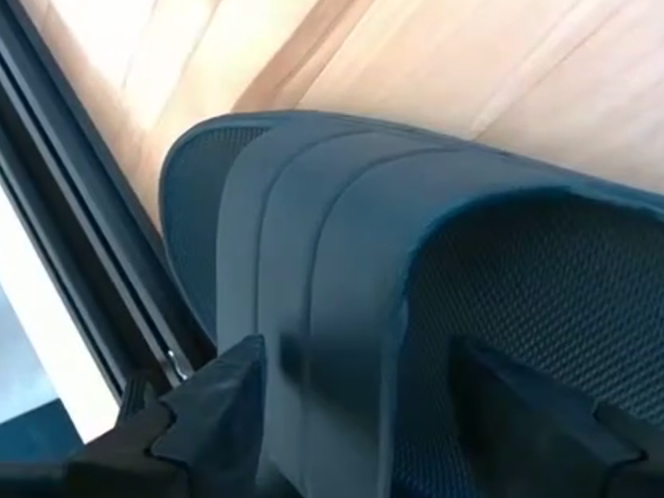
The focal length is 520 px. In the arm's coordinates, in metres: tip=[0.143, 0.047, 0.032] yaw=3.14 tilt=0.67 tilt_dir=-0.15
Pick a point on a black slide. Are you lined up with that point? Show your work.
Black slide: at (484, 279)
Spot straight below the gripper: (345, 358)
Offset right in the image ≈ 0.018 m
Offset up in the image ≈ 0.014 m
Image right, in the arm's axes = (cos(yaw), sin(yaw)) = (cos(3.14), sin(3.14)) = (-1.000, 0.002)
Image up, in the arm's axes = (-sin(yaw), cos(yaw)) = (-0.002, -1.000)
Move = offset right × image right + offset up × image up = 0.018 × (-1.000, 0.002) + 0.014 × (-0.002, -1.000) = (-0.018, -0.014) m
Goal = tip + move = (0.143, 0.047) + (-0.018, -0.014) = (0.125, 0.033) m
Length of the move = √((-0.018)² + (-0.014)²) = 0.023 m
Lined up (within 0.02 m)? 0.023 ≥ 0.02, so no
